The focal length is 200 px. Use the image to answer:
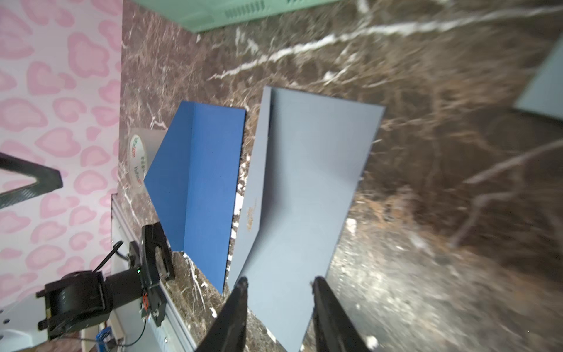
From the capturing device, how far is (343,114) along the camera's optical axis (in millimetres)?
145

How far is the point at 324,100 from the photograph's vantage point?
15.4 cm

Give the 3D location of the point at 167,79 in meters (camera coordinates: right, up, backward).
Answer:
(-0.187, 0.152, -0.329)

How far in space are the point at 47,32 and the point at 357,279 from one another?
71.6cm

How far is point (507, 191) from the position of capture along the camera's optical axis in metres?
0.097

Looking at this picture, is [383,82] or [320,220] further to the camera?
[320,220]

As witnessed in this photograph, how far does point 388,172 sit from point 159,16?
0.427m

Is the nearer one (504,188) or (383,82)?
(504,188)

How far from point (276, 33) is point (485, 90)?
15.7cm

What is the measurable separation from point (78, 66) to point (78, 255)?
1.696ft

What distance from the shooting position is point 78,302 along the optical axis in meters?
0.337

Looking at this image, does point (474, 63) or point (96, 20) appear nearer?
point (474, 63)

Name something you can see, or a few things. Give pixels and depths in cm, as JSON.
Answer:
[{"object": "grey envelope", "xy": [310, 188], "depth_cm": 16.6}]

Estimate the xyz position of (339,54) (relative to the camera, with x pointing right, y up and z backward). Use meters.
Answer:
(0.045, 0.084, -0.145)

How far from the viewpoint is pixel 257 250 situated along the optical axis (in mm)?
211

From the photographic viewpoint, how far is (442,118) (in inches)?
4.38

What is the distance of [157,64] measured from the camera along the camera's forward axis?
351 mm

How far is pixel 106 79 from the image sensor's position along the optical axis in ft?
1.679
